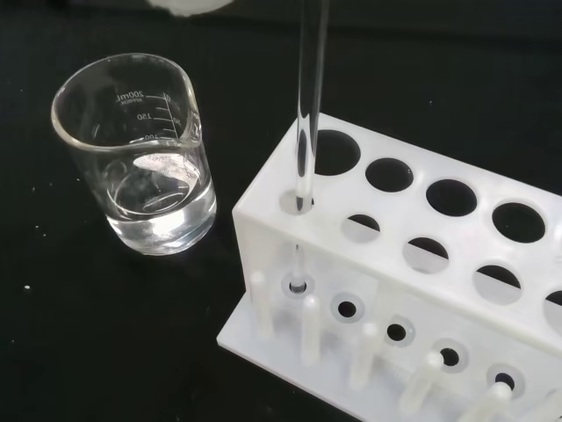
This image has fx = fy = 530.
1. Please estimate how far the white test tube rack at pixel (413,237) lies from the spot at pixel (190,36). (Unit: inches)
11.6 in
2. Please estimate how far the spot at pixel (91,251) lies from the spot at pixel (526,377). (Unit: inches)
9.8 in
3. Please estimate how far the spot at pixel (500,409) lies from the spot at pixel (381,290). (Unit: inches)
2.5 in
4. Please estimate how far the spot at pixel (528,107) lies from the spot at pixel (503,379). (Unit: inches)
7.9 in
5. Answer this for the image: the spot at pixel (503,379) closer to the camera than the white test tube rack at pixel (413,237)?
no
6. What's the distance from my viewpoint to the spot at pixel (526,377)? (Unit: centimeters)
26.7 cm
